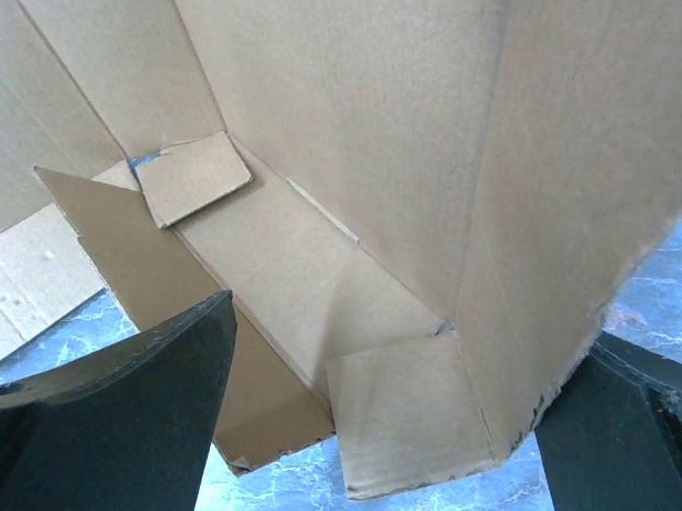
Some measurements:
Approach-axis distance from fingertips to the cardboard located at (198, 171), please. Around 4.4 in to go.
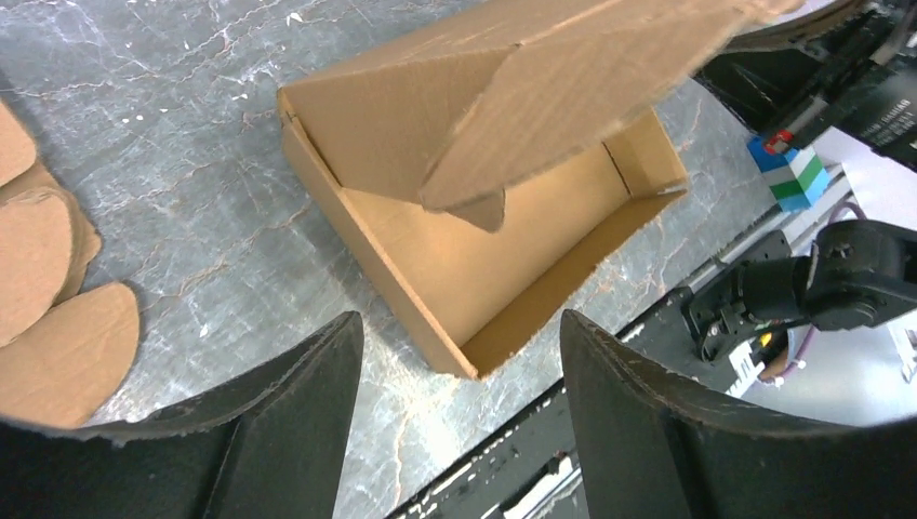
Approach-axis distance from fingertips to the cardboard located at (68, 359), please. Around 1.3 in to go.
